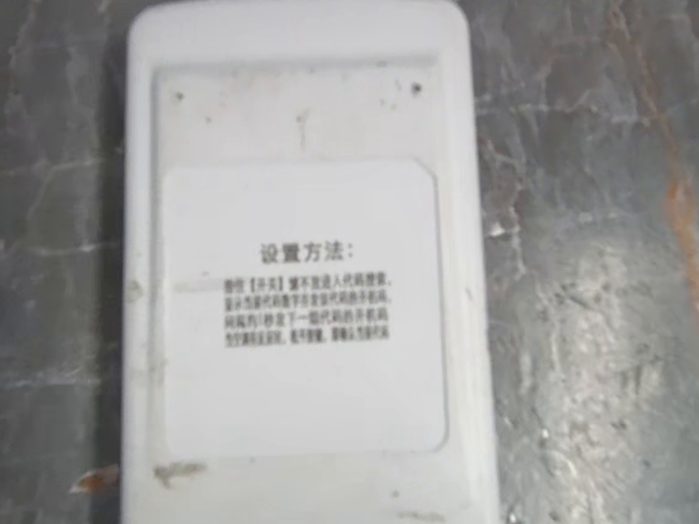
Prompt: The remote control seen at [298, 321] — depth (metres)? Answer in JSON.
Response: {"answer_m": 0.088}

Prompt: Checking: how far is the spot at [612, 487] from my camera right now (metres)? Answer in JSON.
Response: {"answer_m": 0.109}

Prompt: For the spot at [105, 182] and the spot at [471, 448], which is farther from the camera? Answer in JSON.
Response: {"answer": "spot at [105, 182]"}

Prompt: In terms of depth, which comes first from the camera: the spot at [384, 169] or the spot at [641, 144]? Answer in JSON.
Response: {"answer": "spot at [384, 169]"}

Prompt: Can you tell if the spot at [637, 133] is more than 0.05 m away from the camera? Answer in JSON.
Response: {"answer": true}

Prompt: What is the distance between the camera and the spot at [426, 300] (metres)? Answer in JSON.
Response: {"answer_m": 0.090}

Prompt: Using depth, how far is the spot at [641, 144] from the remote control seen at [298, 321] (metres)? Answer in JSON.
Response: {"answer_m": 0.076}

